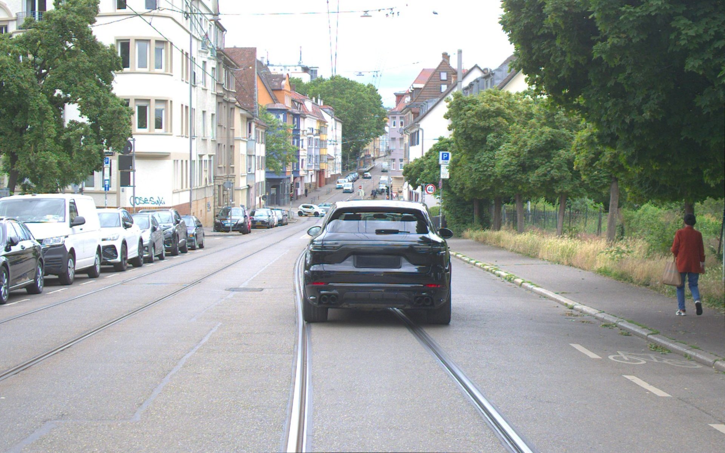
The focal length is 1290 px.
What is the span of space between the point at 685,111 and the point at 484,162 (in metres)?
32.0

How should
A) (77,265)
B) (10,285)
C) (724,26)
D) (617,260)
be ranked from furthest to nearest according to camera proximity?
(617,260)
(77,265)
(10,285)
(724,26)

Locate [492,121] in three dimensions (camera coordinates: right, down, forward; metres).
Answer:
(4.97, -3.75, 48.63)

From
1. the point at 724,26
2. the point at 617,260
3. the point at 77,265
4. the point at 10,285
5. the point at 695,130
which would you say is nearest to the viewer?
the point at 724,26

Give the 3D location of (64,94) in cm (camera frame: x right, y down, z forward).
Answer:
(-1006, -431, 4404)

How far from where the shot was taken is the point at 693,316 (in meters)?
19.5

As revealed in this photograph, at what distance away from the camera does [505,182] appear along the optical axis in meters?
48.5

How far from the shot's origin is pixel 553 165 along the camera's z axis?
41384 mm

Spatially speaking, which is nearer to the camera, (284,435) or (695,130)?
(284,435)

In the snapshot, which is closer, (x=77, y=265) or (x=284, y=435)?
(x=284, y=435)

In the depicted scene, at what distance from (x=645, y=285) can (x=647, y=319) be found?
8098mm

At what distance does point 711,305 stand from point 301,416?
35.2 feet

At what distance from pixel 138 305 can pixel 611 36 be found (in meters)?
8.44

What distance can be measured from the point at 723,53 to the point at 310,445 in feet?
26.9

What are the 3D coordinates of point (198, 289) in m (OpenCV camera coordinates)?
(-3.09, 1.29, 24.73)

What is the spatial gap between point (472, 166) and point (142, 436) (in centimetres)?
4276

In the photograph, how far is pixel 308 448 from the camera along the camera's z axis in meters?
8.63

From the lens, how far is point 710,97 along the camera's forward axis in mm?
17173

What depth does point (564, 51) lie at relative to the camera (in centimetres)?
1737

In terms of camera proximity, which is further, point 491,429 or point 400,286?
point 400,286

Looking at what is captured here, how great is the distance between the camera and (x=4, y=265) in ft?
69.6

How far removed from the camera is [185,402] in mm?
10254

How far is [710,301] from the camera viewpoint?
1921cm
